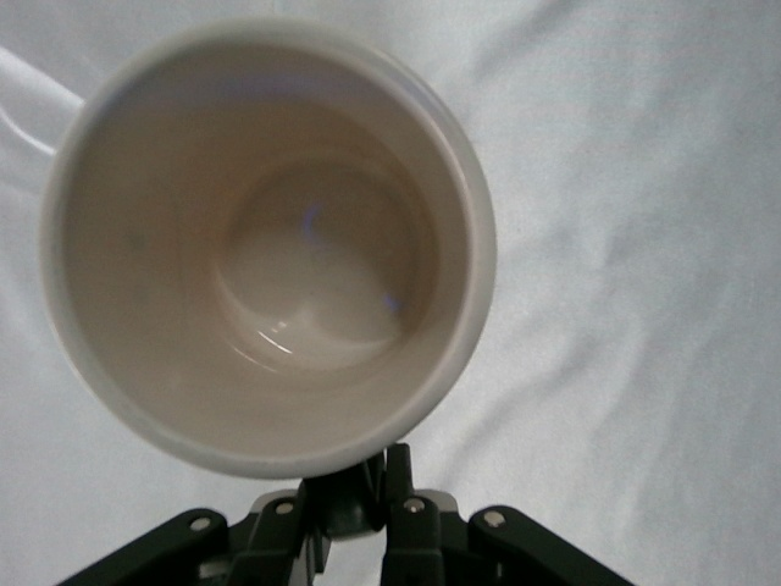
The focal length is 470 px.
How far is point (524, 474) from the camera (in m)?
0.227
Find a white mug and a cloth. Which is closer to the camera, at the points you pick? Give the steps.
White mug: at (270, 238), depth ≈ 17.4 cm
Cloth: at (611, 412), depth ≈ 22.5 cm
Compare the depths: 17.4 < 22.5
Closer: white mug
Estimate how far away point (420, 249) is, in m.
0.178
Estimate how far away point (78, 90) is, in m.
0.205
